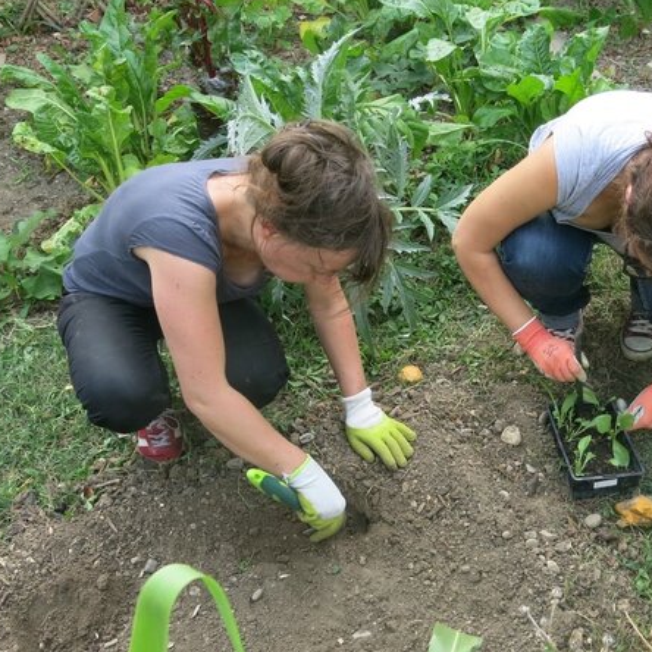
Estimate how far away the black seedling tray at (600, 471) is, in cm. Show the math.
Edges: (549, 407), (638, 486)
Actual span ≈ 24.9 cm
Span in pixels = sqrt((638 - 549)^2 + (486 - 407)^2) = 119 px
Focal length ≈ 970 px
Depth = focal length * actual span / span in pixels = 970 * 24.9 / 119 = 203.0 cm
